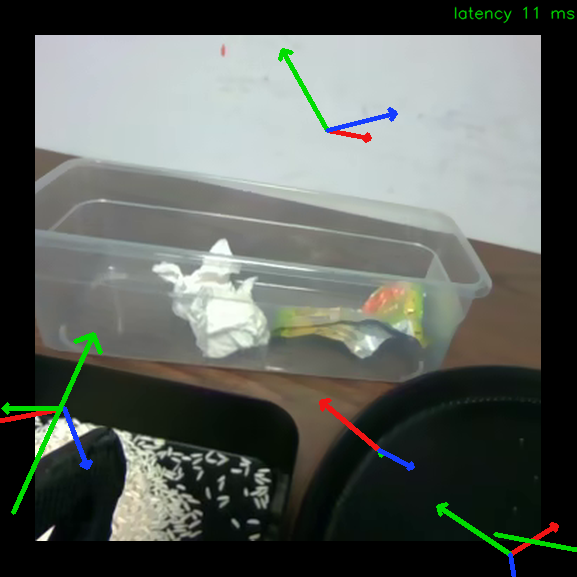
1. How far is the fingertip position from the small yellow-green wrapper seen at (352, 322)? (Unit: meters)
0.220
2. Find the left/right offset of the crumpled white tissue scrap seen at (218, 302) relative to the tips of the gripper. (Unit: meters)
0.079 to the left
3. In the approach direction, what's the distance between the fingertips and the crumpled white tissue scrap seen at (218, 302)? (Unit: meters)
0.191
